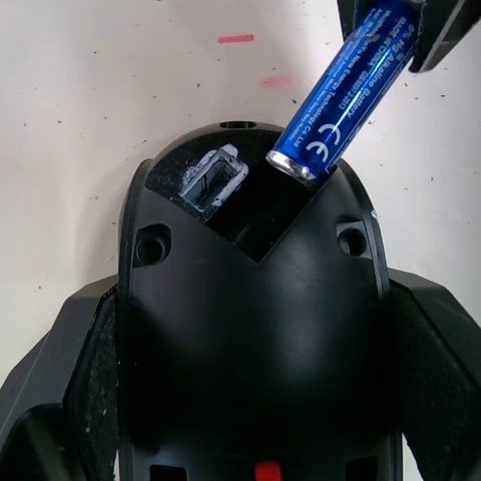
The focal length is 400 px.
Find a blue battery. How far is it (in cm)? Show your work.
Position in the image: (376, 52)
Opposite edges: (324, 73), (374, 107)
Span in the image = sqrt((374 - 324)^2 + (107 - 73)^2) = 60 px
Physical span: about 1.3 cm
Distance from the camera = focal length * physical span / span in the image = 400 * 1.3 / 60 = 8.7 cm
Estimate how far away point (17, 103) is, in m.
0.12
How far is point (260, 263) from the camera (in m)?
0.08
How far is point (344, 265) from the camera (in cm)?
7.9
